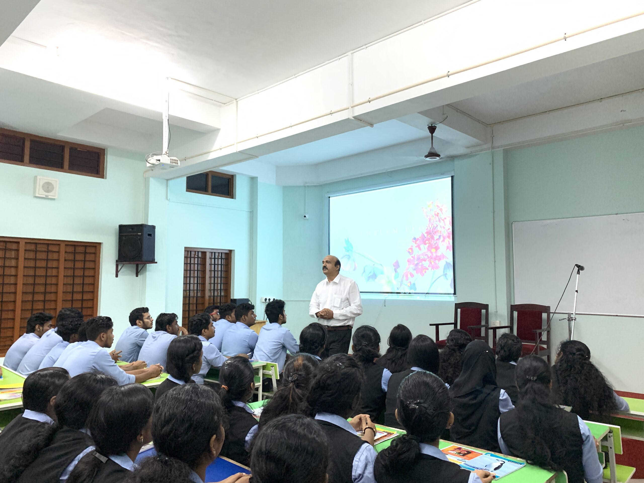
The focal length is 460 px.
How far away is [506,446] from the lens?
85.8 inches

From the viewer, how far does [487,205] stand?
21.5 ft

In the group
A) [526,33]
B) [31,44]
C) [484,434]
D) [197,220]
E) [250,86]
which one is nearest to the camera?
[484,434]

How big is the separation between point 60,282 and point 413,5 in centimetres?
557

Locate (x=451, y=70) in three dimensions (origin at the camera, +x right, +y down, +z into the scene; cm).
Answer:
(106, -140, 376)

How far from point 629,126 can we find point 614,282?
74.8 inches

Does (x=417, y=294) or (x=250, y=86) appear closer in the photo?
(x=250, y=86)

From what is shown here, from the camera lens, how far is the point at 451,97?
4.00m

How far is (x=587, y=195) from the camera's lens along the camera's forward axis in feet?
19.4

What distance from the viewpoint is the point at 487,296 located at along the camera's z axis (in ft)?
21.2

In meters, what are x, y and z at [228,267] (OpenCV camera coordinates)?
(-1.71, 0.48, 8.41)

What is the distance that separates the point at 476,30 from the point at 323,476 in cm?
358

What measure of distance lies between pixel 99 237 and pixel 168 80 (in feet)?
8.70

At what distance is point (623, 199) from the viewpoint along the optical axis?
5660mm

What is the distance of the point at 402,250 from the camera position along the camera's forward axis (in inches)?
301

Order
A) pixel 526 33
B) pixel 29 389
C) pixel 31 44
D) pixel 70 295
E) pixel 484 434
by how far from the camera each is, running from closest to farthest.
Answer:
pixel 29 389
pixel 484 434
pixel 526 33
pixel 31 44
pixel 70 295

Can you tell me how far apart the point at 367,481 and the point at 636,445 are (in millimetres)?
2642

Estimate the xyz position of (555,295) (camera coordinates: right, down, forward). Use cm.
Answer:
(306, 71, 605)

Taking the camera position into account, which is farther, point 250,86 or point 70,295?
point 70,295

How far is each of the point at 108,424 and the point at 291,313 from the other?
733 centimetres

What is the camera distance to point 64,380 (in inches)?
78.0

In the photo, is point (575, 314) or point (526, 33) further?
point (575, 314)

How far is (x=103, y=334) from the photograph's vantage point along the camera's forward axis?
3.33 metres
